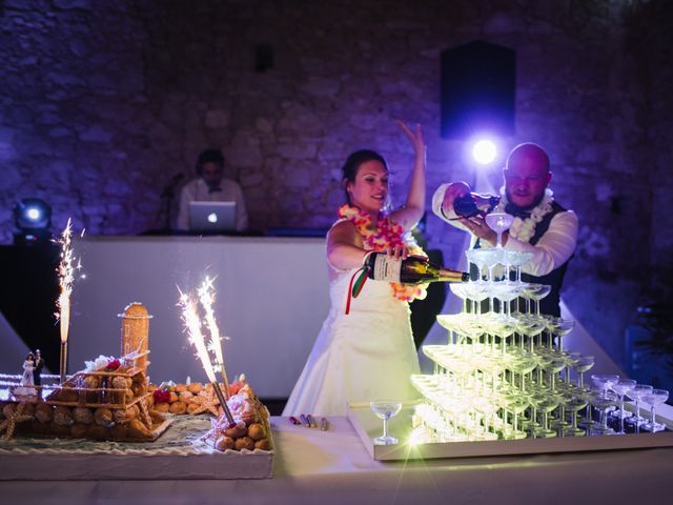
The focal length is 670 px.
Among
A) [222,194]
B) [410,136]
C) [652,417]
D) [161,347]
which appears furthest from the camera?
[222,194]

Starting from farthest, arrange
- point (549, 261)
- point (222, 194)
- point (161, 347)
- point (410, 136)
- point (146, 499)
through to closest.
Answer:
point (222, 194) → point (161, 347) → point (410, 136) → point (549, 261) → point (146, 499)

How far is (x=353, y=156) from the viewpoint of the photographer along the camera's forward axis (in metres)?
2.67

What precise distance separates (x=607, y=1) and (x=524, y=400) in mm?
6242

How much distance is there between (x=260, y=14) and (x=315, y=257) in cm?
334

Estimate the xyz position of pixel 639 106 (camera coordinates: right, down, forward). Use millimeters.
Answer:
(3053, -1466, 6738)

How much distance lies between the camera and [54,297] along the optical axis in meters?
4.12

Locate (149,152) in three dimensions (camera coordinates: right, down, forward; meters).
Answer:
(-1.76, -0.95, 6.30)

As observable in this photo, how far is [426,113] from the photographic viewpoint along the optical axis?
6.48 meters

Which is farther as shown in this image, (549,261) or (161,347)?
(161,347)

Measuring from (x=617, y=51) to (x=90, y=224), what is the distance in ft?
17.7

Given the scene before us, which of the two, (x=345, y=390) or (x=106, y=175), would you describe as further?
(x=106, y=175)

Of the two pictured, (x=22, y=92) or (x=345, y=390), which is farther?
(x=22, y=92)

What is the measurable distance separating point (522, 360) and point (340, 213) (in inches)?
45.8

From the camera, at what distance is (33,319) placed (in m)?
4.10

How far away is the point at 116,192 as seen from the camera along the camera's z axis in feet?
20.7

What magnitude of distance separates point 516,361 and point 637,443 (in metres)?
0.33

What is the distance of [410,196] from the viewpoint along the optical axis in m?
2.97

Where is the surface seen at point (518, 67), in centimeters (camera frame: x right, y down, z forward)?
(180, -182, 660)

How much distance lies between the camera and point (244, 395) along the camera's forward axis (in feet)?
5.57

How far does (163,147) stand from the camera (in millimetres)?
6301

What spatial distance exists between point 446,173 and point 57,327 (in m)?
3.88

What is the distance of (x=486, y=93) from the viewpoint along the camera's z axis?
6250 mm
